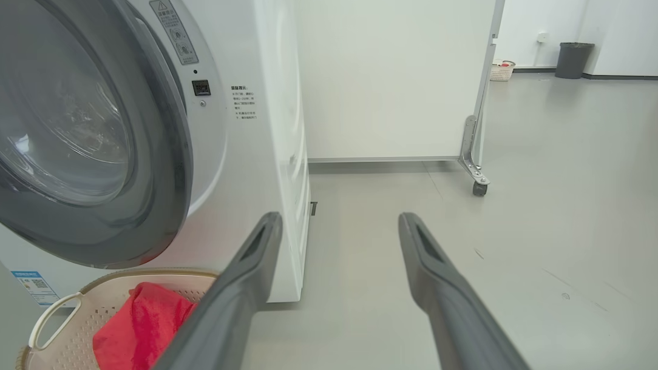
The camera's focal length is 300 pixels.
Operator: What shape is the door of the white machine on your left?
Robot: The machine's door is round.
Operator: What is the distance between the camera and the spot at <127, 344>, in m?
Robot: 0.428
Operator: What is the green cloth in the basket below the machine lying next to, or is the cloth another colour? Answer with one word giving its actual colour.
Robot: Red
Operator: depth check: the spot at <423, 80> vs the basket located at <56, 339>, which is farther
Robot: spot at <423, 80>
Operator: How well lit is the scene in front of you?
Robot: The scene is brightly and fairly evenly lit.
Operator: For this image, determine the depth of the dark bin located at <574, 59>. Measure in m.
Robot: 3.031
